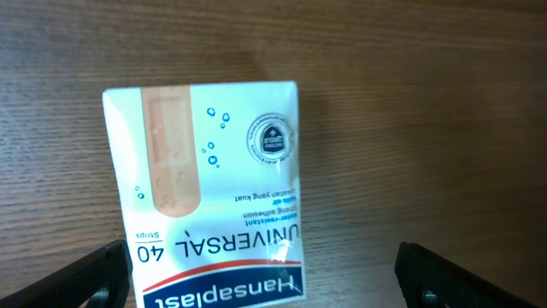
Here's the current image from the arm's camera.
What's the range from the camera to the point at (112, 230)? Around 150 millimetres.
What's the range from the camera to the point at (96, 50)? Around 140 millimetres.
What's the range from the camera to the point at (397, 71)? Around 179 millimetres.
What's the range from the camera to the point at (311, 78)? Around 166 millimetres.
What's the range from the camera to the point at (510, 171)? Around 209 millimetres.
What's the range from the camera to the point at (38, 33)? Around 134 millimetres.
